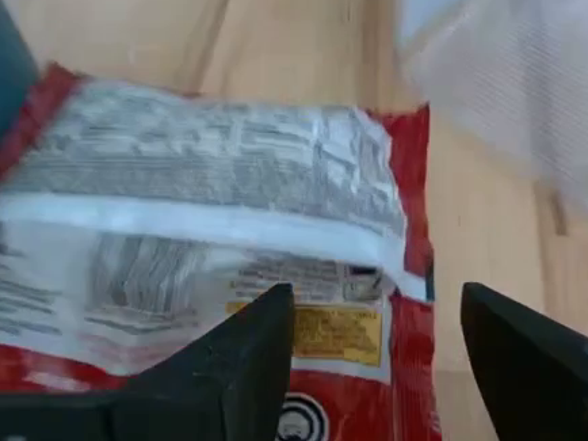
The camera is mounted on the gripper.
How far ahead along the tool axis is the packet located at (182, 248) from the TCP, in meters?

0.008 m.

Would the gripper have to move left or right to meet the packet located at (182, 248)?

Left.

